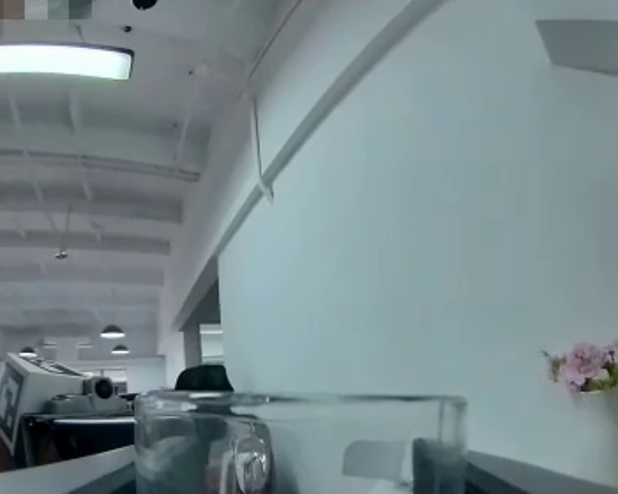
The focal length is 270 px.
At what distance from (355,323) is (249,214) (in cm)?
114.4

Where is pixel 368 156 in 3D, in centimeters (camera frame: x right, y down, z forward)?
(19.9, -31.4, 90.9)

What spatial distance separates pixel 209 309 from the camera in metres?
3.723

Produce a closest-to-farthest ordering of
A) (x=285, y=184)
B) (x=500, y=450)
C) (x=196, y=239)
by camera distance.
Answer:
1. (x=500, y=450)
2. (x=285, y=184)
3. (x=196, y=239)

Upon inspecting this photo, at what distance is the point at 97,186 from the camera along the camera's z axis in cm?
302.8

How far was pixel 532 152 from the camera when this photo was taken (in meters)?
0.478

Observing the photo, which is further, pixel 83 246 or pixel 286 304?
pixel 83 246

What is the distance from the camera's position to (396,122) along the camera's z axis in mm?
826

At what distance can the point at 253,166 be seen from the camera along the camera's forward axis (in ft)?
5.222

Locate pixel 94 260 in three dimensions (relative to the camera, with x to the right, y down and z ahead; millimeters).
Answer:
(-4064, 76, 4308)

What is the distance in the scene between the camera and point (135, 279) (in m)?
4.914

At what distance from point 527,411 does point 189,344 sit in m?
5.328

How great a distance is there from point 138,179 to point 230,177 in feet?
6.548

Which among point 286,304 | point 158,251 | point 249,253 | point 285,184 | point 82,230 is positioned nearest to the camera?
point 286,304

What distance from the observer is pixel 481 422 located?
0.444 meters

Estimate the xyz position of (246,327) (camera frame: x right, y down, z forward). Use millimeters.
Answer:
(-392, 490, 1572)

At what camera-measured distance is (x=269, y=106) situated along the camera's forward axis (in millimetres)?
1563

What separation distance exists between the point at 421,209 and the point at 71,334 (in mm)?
7202

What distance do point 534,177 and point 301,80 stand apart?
3.808 ft

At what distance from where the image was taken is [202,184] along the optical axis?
281.8cm

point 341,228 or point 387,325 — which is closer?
point 387,325

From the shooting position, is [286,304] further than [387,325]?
Yes

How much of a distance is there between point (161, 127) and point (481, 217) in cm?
295.0
